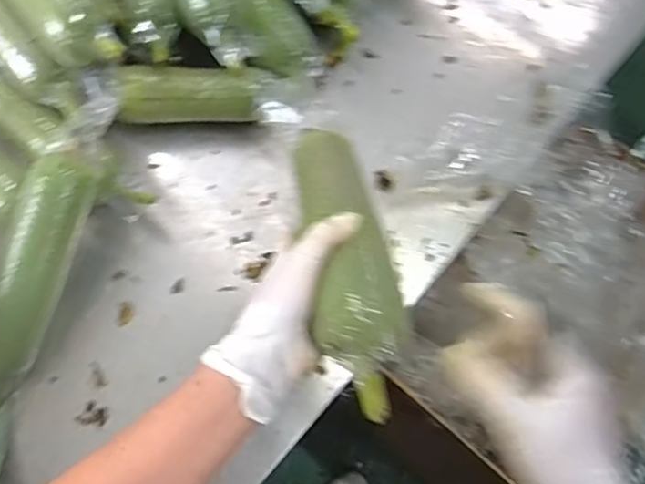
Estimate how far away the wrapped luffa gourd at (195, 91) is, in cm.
62.4
